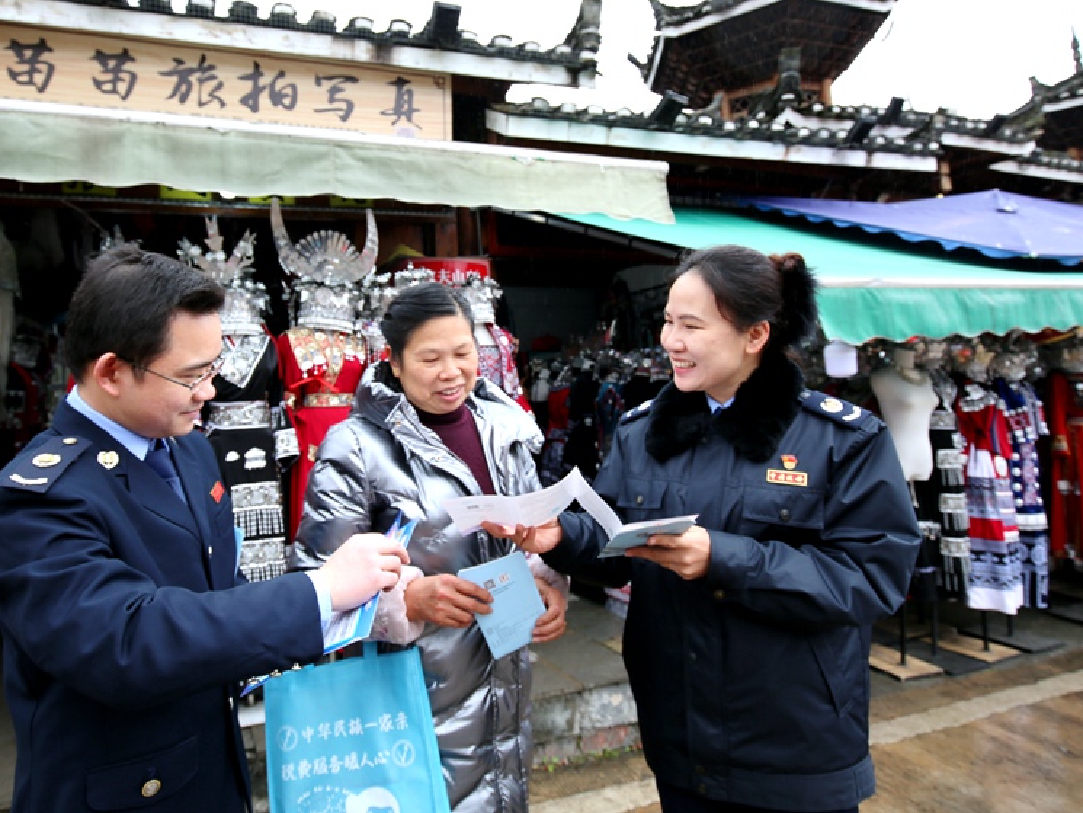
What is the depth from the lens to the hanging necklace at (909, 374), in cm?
433.2
